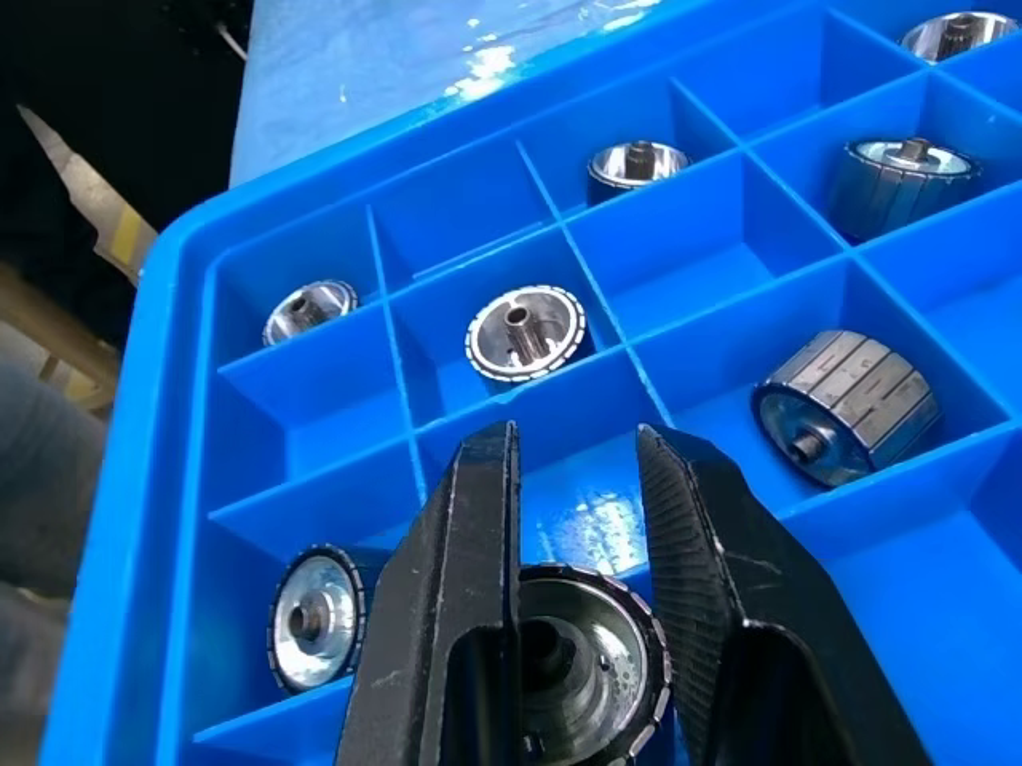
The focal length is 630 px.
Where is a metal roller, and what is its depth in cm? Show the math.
Location: (847, 407)
Edges: (790, 458), (904, 360)
Size in pixels = √((904 − 790)² + (458 − 360)²) = 150 px
True size ≈ 3.1 cm
Distance = focal length × true size ÷ size in pixels = 630 × 3.1 ÷ 150 = 13.0 cm
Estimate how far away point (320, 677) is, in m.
0.127
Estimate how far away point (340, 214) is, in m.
0.199
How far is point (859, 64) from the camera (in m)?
0.182
